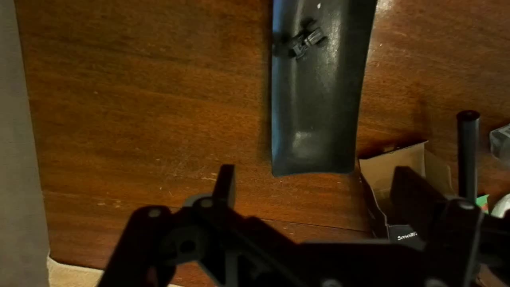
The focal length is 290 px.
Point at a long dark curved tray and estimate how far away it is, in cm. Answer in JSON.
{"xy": [316, 81], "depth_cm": 31.7}
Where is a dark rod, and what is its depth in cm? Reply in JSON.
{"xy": [468, 116], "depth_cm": 30.7}
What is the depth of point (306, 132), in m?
0.338
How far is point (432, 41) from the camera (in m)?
0.318
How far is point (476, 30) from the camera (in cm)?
31.7
